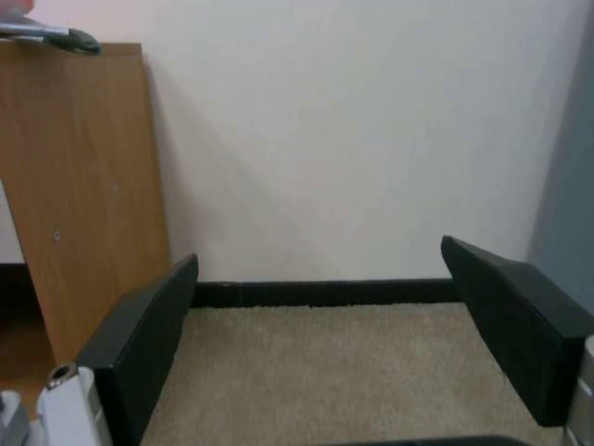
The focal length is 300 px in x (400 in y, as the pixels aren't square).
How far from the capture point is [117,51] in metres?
0.47

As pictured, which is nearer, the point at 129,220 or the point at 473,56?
the point at 129,220

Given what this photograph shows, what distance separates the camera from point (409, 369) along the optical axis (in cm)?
58.9

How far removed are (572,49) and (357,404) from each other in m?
0.64

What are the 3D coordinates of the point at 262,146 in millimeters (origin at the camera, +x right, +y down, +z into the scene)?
(-70, -111, 611)

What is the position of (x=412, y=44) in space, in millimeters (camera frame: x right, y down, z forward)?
(215, -246, 562)

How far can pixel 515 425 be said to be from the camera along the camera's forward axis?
0.50m

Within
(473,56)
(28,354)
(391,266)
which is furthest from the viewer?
(391,266)

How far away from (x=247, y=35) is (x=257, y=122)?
0.387ft

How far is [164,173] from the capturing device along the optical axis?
0.62 m

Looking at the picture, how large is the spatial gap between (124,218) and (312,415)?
40.0 cm

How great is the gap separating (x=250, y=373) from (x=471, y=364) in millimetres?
441

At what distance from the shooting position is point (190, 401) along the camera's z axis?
534 mm

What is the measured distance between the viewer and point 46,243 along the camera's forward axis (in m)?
0.33

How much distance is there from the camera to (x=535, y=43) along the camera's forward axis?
0.57m

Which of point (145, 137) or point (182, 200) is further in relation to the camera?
point (182, 200)

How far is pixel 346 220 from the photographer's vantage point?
26.19 inches

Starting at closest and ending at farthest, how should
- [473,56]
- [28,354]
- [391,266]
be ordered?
[28,354]
[473,56]
[391,266]

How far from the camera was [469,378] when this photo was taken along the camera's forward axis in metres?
0.57

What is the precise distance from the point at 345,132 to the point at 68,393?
585 millimetres

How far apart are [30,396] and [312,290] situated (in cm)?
51.3

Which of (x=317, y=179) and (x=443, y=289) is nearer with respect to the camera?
(x=317, y=179)

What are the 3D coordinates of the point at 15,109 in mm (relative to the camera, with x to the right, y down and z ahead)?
(-274, -79, 291)
